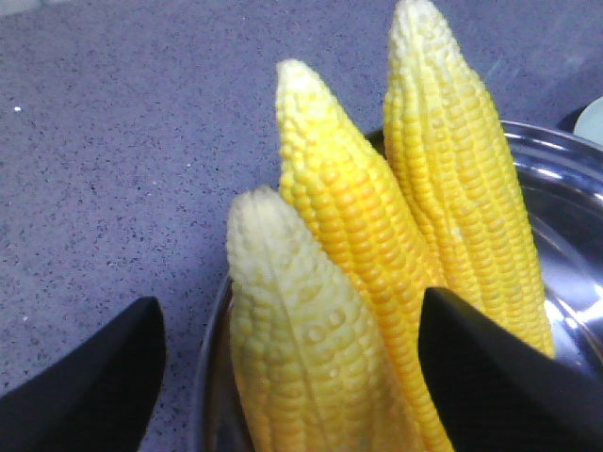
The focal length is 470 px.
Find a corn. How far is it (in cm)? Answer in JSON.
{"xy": [317, 383], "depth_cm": 12.1}
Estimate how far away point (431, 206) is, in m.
0.176
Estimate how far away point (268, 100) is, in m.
0.387
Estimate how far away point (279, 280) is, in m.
0.118
